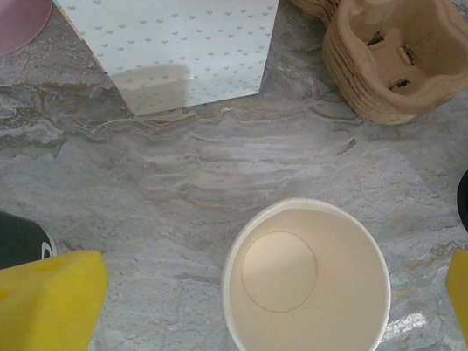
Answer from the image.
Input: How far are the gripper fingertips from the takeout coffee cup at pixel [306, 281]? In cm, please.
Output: 20.1cm away.
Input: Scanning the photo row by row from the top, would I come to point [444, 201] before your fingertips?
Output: Yes.
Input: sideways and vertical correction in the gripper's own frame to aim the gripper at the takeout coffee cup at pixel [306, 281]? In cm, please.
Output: Move 2.6cm to the right and 14.9cm down.
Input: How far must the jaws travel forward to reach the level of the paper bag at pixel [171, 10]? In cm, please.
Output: About 12.7cm.
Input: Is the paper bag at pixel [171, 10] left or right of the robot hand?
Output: I'm going with left.
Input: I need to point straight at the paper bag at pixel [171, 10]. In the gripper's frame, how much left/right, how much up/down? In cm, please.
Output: Go 5.7cm to the left and 5.6cm up.
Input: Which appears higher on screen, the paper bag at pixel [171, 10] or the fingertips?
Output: The paper bag at pixel [171, 10] is higher in the photo.
